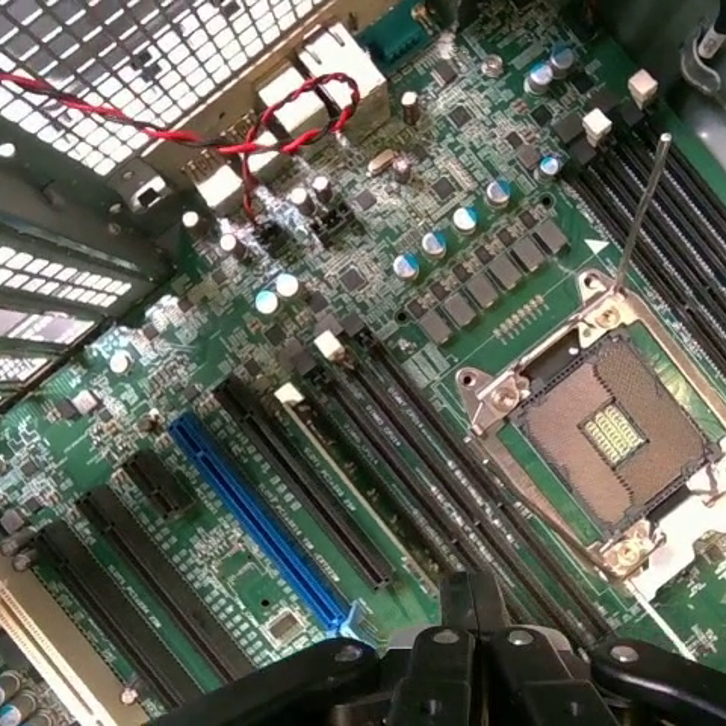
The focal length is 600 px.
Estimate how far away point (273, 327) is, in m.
0.21
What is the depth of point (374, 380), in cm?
21.2
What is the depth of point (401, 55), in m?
0.21
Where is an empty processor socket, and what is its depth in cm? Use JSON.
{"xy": [614, 431], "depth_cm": 21.3}
